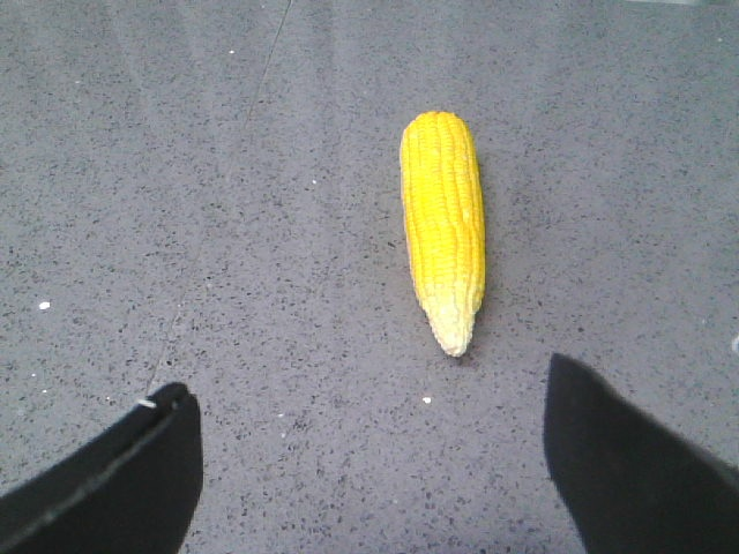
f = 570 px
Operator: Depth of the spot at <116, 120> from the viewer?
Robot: 45.1 centimeters.
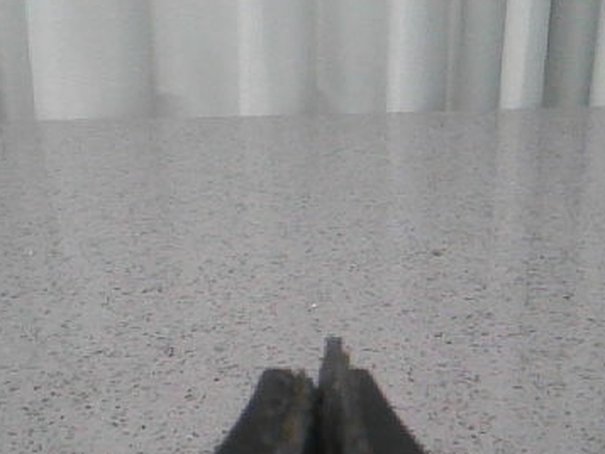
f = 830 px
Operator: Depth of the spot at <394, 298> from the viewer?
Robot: 37.8 centimeters.
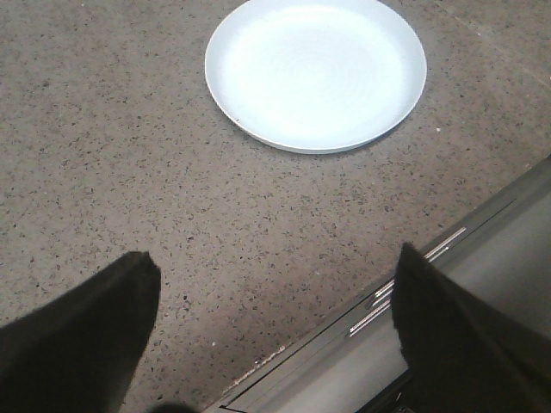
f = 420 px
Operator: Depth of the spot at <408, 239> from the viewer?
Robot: 29.7 centimeters.
